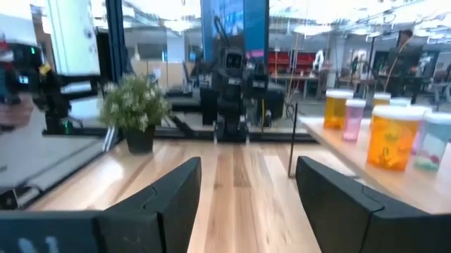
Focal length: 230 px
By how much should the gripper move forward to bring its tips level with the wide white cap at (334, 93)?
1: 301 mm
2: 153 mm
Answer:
1: 301 mm
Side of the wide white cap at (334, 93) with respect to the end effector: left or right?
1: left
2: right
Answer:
2: right
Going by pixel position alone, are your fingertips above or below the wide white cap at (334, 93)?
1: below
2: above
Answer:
1: below
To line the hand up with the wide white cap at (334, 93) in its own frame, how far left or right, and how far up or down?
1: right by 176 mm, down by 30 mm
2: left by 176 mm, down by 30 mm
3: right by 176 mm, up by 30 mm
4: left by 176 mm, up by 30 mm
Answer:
1: right by 176 mm, down by 30 mm
